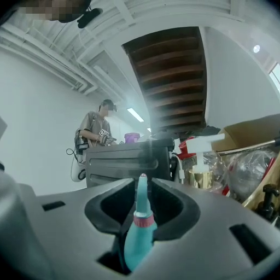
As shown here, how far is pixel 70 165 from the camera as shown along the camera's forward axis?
1.265 m

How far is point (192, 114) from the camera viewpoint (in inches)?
63.50

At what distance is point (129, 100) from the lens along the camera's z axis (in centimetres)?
225.1

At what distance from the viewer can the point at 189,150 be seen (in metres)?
0.116

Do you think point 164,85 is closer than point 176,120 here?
Yes

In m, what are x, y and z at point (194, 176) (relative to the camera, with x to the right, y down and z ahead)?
(0.078, 0.053, 0.101)

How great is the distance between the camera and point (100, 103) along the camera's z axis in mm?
2092

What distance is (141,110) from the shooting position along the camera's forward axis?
2883 millimetres

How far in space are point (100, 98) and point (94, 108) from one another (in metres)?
0.410

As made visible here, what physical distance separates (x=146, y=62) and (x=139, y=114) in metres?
1.829

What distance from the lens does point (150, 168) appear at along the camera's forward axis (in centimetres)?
30.3

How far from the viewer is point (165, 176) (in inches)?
10.96

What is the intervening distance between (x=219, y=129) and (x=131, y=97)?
214.4 cm

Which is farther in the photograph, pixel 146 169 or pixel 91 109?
pixel 91 109

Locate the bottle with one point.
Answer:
[138, 232]

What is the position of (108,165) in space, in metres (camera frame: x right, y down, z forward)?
(-0.158, 0.128, 0.385)

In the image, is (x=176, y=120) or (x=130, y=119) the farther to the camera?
(x=130, y=119)

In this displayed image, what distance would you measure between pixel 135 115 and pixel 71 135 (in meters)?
1.998
